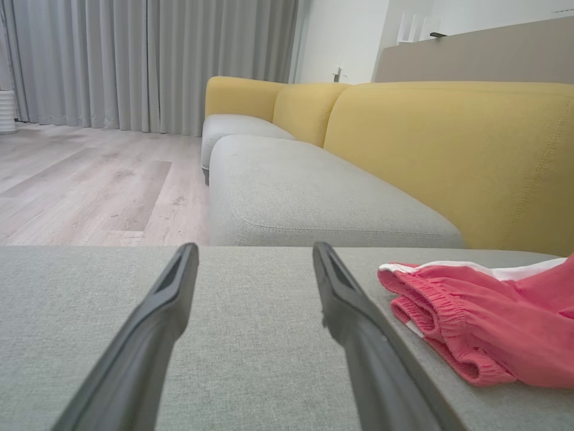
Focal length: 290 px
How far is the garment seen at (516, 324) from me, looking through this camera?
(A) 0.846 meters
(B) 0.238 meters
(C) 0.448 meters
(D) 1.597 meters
B
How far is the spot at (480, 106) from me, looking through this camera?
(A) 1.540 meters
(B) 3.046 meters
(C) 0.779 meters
C
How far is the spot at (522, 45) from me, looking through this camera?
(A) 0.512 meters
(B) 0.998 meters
B
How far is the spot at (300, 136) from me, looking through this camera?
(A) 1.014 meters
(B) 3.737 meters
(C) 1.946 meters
C
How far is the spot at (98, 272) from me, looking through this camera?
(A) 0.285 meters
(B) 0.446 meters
A
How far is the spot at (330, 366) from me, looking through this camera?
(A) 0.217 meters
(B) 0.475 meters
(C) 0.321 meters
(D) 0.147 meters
A
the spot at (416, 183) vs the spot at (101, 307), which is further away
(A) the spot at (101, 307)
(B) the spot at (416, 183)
B
